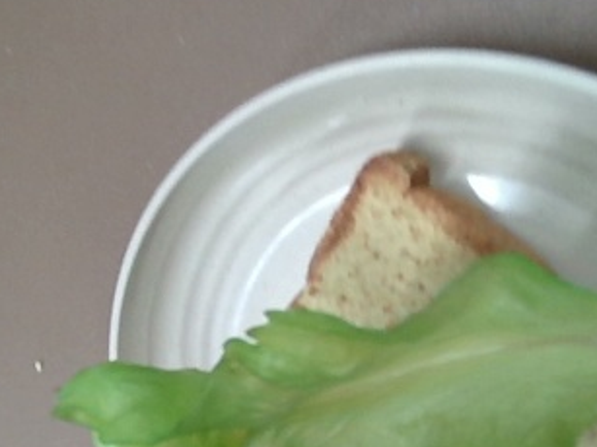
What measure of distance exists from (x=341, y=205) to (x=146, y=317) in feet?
0.236

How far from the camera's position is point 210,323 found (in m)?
0.227

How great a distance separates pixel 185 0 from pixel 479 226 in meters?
0.112

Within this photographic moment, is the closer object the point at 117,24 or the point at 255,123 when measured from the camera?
the point at 255,123

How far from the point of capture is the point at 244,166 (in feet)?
0.659

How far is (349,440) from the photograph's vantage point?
142mm

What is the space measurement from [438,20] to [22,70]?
14.7 centimetres

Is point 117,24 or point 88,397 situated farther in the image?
point 117,24

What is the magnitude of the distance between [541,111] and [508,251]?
3.1 centimetres

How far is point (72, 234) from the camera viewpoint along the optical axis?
26.8cm

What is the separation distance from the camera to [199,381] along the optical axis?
0.476 feet

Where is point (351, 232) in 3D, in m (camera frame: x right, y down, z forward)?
(0.013, 0.002, 0.192)

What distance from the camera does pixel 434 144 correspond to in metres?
0.184

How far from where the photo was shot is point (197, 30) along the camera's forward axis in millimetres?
228

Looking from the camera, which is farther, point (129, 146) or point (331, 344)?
point (129, 146)

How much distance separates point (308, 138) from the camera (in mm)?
194

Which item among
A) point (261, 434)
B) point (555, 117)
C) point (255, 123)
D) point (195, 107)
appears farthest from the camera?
point (195, 107)

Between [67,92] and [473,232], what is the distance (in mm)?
148

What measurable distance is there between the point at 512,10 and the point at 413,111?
3.6cm

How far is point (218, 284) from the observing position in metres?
0.222

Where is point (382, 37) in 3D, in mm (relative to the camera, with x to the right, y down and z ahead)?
(22, -49, 204)

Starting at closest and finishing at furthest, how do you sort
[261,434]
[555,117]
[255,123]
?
[261,434] < [555,117] < [255,123]

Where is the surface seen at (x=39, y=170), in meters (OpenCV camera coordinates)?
(-0.093, -0.019, 0.268)
